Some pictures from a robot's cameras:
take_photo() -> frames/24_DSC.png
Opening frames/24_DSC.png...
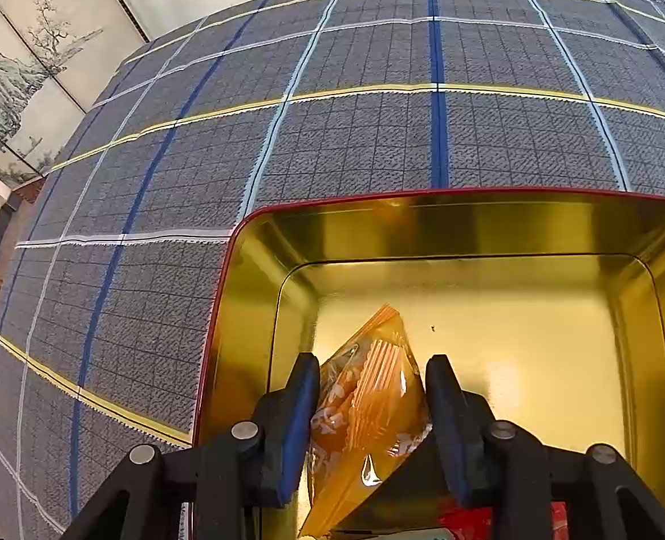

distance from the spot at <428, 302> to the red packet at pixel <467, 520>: 9 centimeters
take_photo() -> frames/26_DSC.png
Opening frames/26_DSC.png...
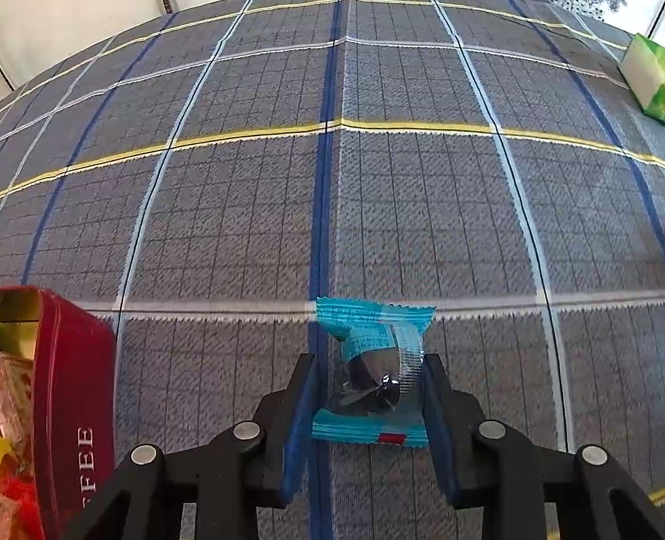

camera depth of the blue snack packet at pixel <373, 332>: 11 centimeters
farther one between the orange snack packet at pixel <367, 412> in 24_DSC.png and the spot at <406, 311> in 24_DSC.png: the spot at <406, 311> in 24_DSC.png
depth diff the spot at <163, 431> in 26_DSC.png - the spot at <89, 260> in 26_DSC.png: -4 centimeters
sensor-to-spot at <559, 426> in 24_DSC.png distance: 10 centimeters
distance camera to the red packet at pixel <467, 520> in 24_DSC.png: 8 centimeters
